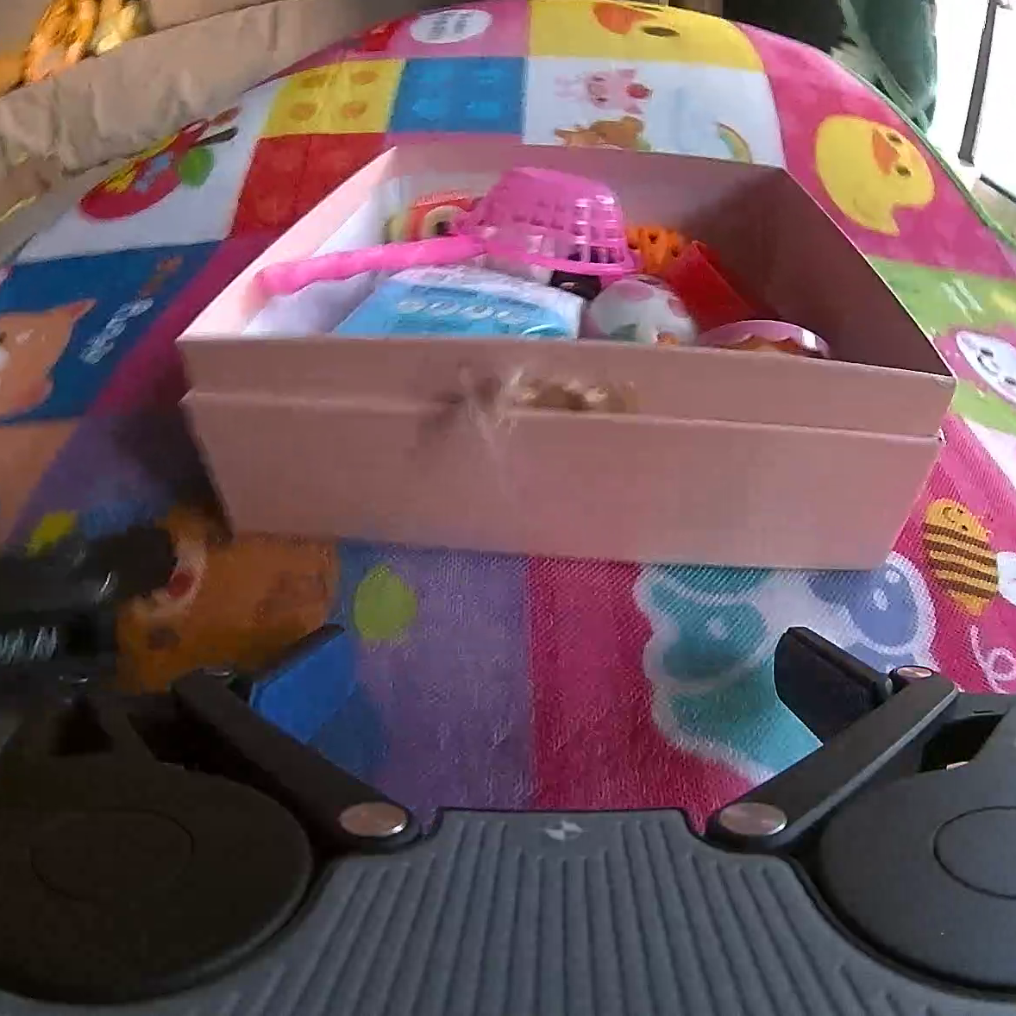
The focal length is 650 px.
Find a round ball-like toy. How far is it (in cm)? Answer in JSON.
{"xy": [633, 309], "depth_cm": 21.2}
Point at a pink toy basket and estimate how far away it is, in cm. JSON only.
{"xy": [537, 223], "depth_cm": 23.9}
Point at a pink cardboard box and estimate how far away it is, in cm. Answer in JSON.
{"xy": [781, 460], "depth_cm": 14.8}
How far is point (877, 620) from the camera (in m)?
0.164
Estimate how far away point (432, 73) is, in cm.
42.7
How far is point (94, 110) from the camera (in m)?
0.978
